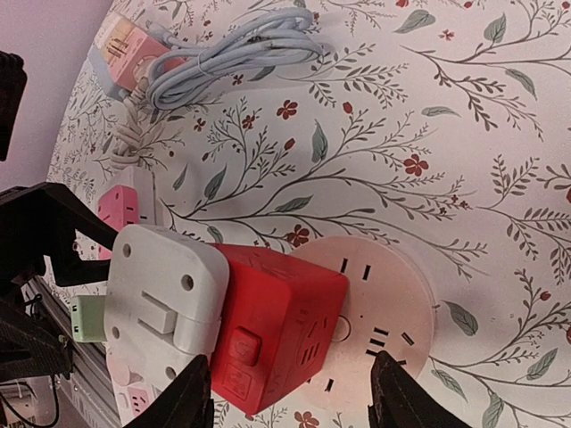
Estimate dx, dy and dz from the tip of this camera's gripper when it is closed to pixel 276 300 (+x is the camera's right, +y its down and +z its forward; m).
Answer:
(-0.005, -0.022, 0.010)

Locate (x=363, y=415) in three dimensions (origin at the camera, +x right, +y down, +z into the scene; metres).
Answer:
(0.049, 0.130, 0.160)

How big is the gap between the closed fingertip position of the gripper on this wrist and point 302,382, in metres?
0.05

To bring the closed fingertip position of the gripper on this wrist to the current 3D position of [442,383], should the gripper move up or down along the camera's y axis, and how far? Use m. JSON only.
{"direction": "down", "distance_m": 0.047}

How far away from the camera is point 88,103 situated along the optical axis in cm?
43.2

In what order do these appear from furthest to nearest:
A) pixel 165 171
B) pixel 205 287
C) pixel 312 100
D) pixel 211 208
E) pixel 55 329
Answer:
1. pixel 55 329
2. pixel 165 171
3. pixel 211 208
4. pixel 312 100
5. pixel 205 287

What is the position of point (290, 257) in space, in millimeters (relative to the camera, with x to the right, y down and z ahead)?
(2, 24, 162)

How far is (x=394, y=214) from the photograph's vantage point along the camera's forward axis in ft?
0.57

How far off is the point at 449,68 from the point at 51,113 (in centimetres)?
72.5

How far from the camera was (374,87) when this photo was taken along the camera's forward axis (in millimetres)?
191

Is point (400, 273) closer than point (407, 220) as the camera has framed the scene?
Yes

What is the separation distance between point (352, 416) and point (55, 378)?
1.770ft

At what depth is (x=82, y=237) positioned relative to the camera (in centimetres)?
35.9

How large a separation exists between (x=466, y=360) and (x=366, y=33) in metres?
0.23

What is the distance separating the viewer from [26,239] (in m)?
0.14

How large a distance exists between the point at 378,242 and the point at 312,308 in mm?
77

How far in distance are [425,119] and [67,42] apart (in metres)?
0.75

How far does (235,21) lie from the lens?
0.894ft

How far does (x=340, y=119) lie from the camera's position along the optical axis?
200mm

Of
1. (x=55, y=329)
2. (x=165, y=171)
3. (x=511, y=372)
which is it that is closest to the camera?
(x=511, y=372)

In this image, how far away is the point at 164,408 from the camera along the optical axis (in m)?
0.06

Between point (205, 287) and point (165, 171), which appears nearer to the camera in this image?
point (205, 287)

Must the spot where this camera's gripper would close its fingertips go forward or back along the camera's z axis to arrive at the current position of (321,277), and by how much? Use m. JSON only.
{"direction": "forward", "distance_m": 0.035}

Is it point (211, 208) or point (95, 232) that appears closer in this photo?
point (95, 232)

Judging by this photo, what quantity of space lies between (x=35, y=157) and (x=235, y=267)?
66.1 centimetres

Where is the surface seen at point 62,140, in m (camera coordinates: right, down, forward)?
(-0.439, -0.141, 0.474)

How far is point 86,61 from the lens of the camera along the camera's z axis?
0.50 m
